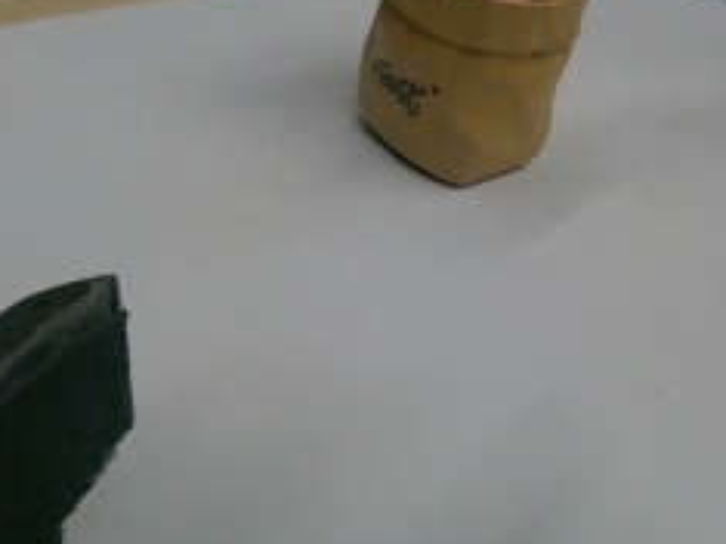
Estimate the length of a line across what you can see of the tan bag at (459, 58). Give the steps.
True size: about 7.6 cm
Endpoints: (372, 31), (555, 88)
Apparent size = sqrt((555 - 372)^2 + (88 - 31)^2) = 192 px
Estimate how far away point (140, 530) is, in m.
0.151
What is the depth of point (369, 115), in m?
0.289
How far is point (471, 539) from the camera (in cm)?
16.2
